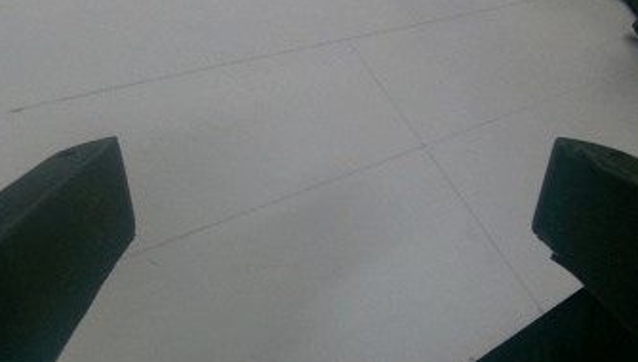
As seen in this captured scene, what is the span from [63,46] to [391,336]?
0.23 m

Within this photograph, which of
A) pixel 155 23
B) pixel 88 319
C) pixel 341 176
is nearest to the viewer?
pixel 88 319

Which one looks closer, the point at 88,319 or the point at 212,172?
the point at 88,319

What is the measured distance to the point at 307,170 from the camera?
0.22 m

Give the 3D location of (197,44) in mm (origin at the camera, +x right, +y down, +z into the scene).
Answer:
(-73, -82, 247)

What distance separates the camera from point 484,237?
225 millimetres

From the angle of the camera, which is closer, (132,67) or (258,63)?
(132,67)

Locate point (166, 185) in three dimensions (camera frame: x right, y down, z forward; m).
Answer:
(-0.073, 0.002, 0.196)

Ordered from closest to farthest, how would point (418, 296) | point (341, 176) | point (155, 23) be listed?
1. point (418, 296)
2. point (341, 176)
3. point (155, 23)

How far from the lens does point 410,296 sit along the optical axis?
197 millimetres

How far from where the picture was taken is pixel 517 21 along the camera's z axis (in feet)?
1.12

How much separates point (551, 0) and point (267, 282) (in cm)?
35.7

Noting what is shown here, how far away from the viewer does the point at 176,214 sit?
189mm

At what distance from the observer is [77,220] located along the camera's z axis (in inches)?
2.70

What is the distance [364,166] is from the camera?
23.0cm

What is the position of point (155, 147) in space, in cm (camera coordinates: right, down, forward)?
(-8.2, -1.7, 20.5)

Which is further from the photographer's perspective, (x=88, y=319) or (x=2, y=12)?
(x=2, y=12)

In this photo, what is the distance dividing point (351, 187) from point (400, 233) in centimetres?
3.5

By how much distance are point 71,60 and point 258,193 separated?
12.6 cm

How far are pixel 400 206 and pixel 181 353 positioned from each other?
0.13m

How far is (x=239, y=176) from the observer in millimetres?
208

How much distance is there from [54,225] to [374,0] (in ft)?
0.97

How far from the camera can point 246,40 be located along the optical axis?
258 mm
